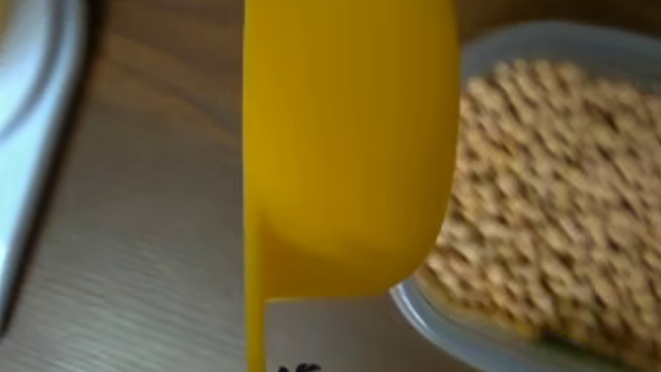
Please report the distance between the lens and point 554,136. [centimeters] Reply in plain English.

Looks like 24.8 cm.

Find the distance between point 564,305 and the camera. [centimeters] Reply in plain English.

Roughly 25.7 cm.

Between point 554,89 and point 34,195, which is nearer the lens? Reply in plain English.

It's point 554,89.

